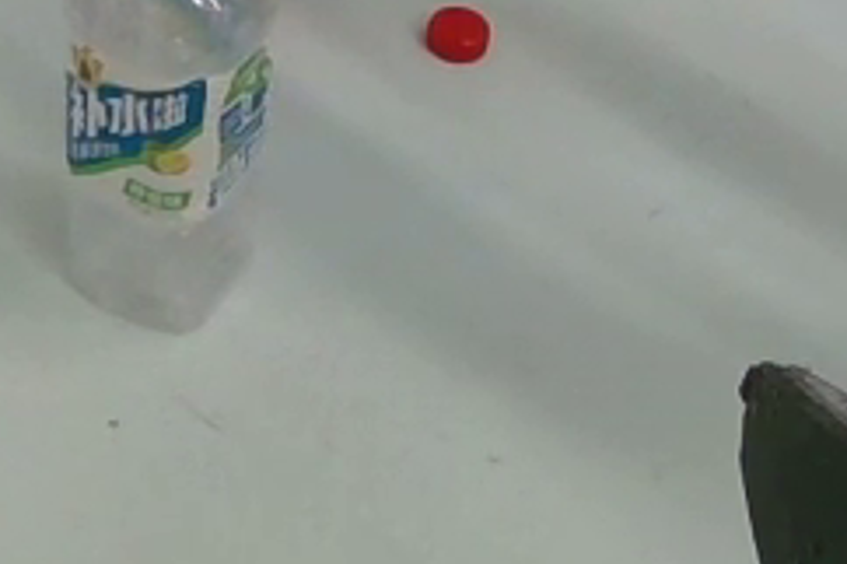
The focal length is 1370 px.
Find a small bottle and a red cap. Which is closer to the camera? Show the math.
Small bottle: at (176, 12), depth ≈ 44.5 cm
Red cap: at (456, 36), depth ≈ 68.4 cm
Compare the depths: 44.5 < 68.4
Closer: small bottle
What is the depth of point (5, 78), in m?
0.64
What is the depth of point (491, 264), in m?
0.60
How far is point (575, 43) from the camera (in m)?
0.71
